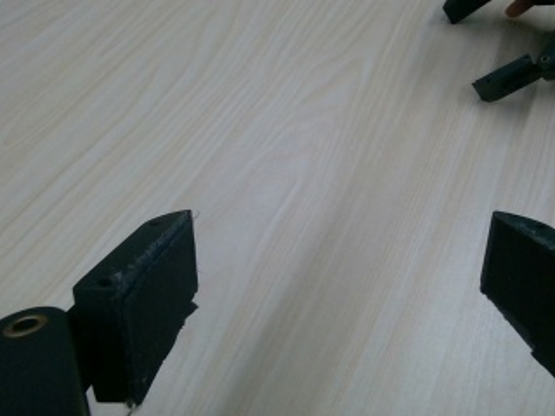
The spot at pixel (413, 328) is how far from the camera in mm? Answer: 207 mm
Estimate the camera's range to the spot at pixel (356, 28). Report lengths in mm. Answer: 323 mm
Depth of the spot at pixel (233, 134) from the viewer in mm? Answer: 272 mm
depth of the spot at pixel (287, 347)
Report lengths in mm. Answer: 205 mm
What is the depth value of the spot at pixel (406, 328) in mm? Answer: 207 mm
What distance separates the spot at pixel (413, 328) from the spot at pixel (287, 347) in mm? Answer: 72 mm
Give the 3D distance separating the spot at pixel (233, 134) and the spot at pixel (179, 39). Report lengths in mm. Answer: 112 mm
